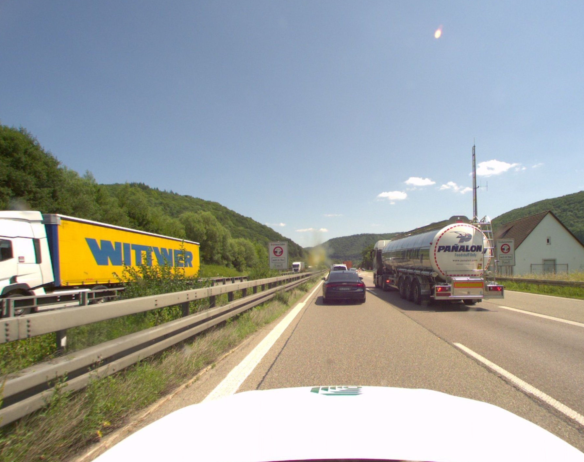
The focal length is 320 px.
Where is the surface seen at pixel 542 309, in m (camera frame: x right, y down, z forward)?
(8.70, 2.64, 9.79)

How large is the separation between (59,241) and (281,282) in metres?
9.39

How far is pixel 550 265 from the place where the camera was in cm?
2808

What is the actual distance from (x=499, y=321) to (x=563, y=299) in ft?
27.0

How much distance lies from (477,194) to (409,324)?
45.0 metres

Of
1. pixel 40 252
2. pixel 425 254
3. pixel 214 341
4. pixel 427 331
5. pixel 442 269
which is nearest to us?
pixel 214 341

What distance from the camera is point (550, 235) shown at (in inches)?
1117

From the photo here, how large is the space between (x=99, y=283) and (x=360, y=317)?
12.9 m

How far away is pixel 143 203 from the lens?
48435mm

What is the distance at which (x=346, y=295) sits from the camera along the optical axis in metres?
12.2

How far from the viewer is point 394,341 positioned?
6.15 meters

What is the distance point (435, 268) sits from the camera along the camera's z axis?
10.6 m

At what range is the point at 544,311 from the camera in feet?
30.1

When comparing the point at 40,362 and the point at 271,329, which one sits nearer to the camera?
the point at 40,362

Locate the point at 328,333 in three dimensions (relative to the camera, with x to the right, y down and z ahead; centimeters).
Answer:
(87, 234, 711)

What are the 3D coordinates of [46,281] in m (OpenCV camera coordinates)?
(-9.24, 1.99, 13.29)

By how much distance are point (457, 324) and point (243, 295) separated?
630cm

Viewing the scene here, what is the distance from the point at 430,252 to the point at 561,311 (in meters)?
4.59

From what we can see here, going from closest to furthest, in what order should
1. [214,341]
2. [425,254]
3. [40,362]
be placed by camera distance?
[40,362]
[214,341]
[425,254]

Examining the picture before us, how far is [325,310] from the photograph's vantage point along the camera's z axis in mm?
11032

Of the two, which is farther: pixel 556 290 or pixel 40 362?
pixel 556 290

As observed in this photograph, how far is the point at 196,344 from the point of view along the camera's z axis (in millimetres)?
5390
